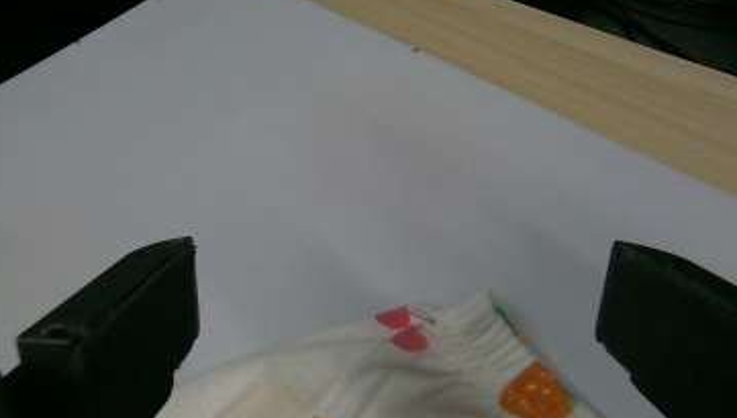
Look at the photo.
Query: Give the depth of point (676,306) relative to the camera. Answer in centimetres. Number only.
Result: 7.6
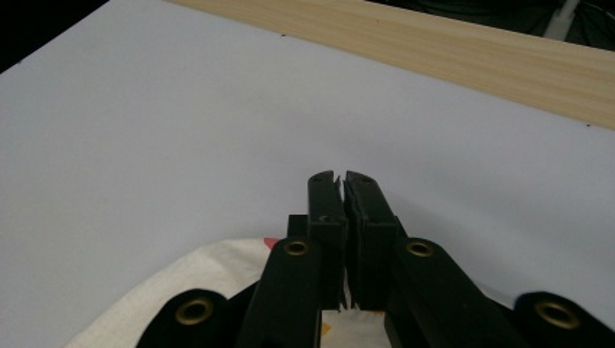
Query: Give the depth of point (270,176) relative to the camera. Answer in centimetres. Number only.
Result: 17.3
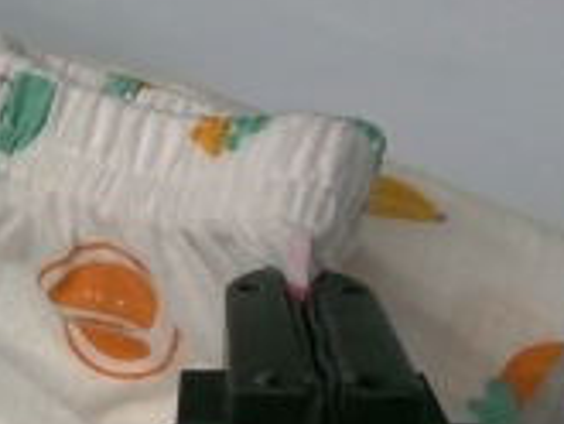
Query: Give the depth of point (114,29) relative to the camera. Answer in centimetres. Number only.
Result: 23.6
